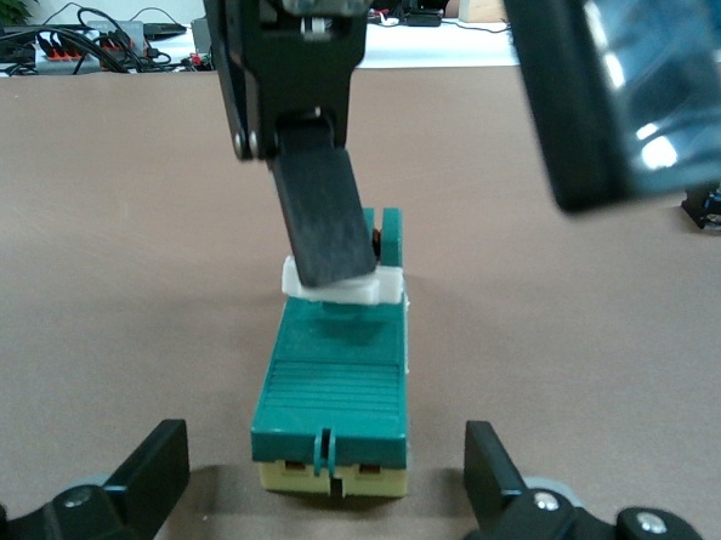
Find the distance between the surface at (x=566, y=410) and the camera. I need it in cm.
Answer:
approximately 16.6 centimetres
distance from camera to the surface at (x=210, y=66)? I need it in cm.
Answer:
approximately 70.9 centimetres
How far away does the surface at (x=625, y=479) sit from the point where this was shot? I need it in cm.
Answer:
approximately 14.4 centimetres
